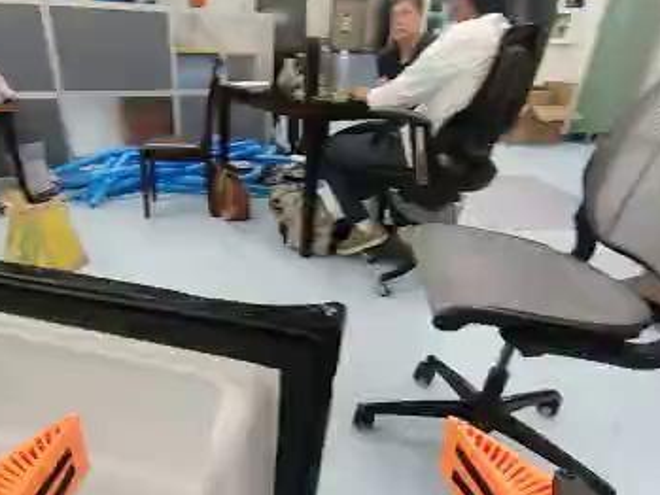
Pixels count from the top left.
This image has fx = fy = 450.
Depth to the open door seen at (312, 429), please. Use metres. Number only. 0.26
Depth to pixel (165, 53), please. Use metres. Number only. 3.65
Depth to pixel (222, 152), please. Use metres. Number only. 3.14
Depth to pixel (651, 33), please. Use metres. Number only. 6.06
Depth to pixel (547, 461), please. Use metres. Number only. 1.23
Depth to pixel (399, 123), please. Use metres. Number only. 2.14
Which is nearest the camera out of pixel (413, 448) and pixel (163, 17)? pixel (413, 448)
